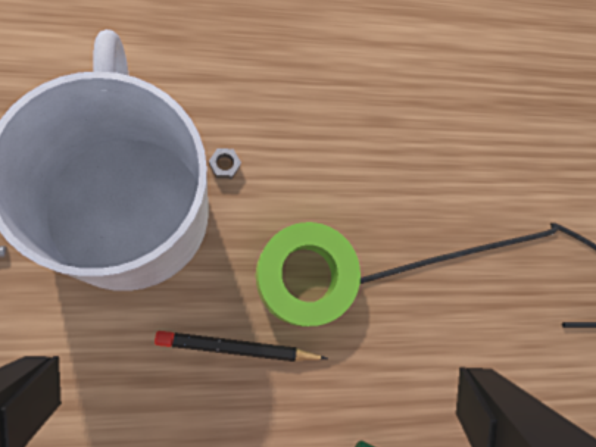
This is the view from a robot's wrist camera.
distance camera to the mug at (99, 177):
32 centimeters
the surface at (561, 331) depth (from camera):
35 centimeters
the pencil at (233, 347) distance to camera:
31 centimeters
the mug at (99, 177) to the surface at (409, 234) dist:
19 centimeters
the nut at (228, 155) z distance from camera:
33 centimeters
